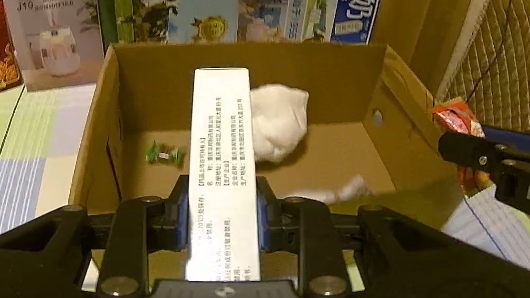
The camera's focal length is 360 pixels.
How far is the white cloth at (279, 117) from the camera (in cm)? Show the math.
Actual size ≈ 8.8 cm
Edge pixels: (279, 85), (279, 161)
Size in pixels = 161 - 85 = 76 px
Distance = focal length * actual size / size in pixels = 360 * 8.8 / 76 = 41.7 cm
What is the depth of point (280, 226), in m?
0.10
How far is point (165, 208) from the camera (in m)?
0.11
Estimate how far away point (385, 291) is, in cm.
5.5
